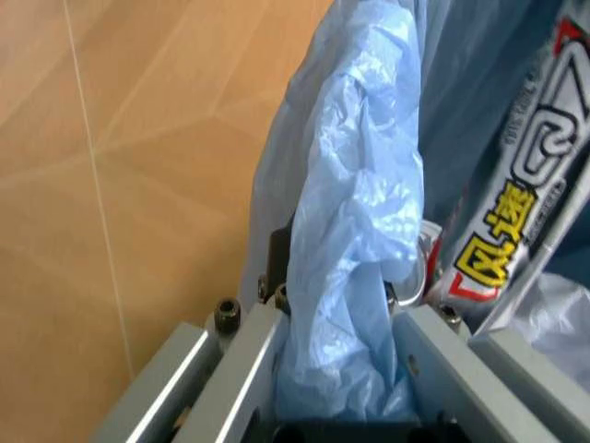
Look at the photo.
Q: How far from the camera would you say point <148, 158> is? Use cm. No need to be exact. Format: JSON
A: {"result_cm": 51}
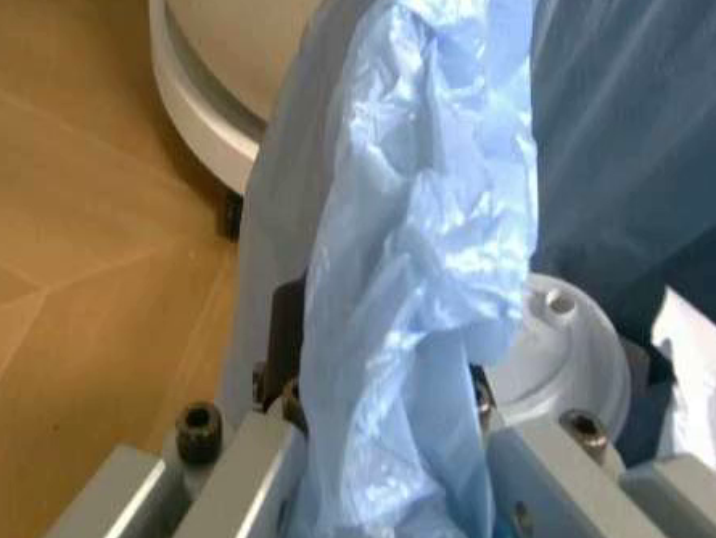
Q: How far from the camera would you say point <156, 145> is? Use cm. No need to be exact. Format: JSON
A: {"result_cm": 58}
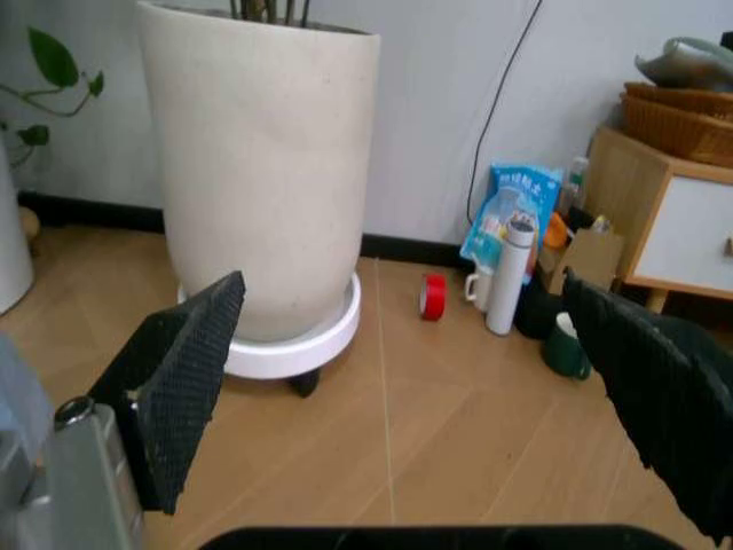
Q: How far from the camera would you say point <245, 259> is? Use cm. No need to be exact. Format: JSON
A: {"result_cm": 61}
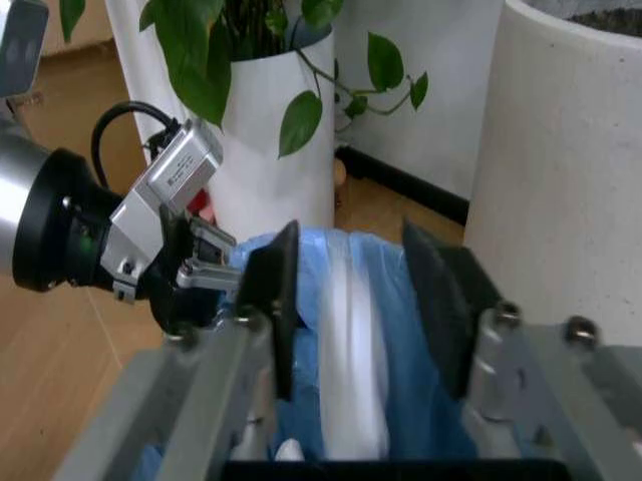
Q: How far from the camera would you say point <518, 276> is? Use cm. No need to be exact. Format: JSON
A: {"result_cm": 33}
